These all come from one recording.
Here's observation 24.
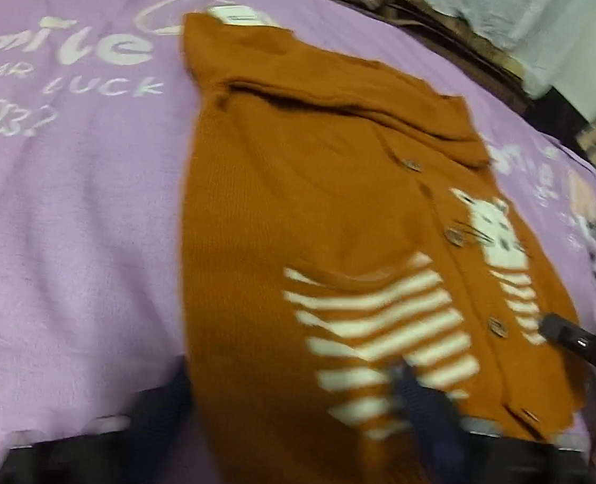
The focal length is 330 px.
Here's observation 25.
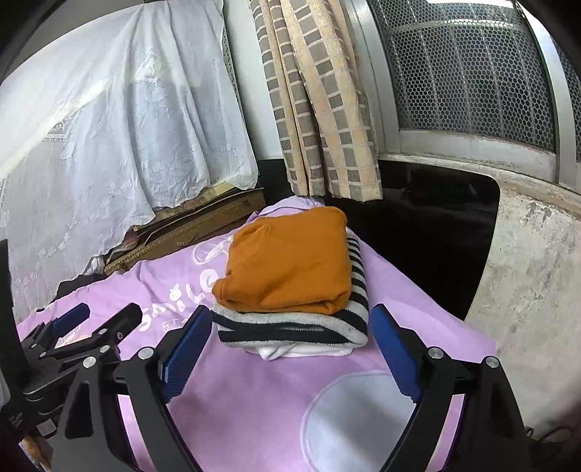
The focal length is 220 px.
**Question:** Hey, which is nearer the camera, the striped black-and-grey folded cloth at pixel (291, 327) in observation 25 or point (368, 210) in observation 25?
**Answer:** The striped black-and-grey folded cloth at pixel (291, 327) in observation 25.

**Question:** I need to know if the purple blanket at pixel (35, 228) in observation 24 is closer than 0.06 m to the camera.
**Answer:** No.

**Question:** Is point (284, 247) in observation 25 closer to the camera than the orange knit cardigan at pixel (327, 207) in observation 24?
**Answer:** No.

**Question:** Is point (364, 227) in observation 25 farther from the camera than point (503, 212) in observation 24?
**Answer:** Yes.

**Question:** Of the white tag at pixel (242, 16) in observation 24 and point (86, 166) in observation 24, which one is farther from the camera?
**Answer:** The white tag at pixel (242, 16) in observation 24.

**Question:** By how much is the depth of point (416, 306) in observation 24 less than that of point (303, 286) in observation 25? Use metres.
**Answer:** 0.080 m.

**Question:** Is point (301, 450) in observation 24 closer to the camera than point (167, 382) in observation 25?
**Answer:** No.

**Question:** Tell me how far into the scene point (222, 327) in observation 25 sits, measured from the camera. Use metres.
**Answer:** ~0.269 m.

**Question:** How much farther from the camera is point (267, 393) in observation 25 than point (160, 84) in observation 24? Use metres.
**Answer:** 0.042 m.

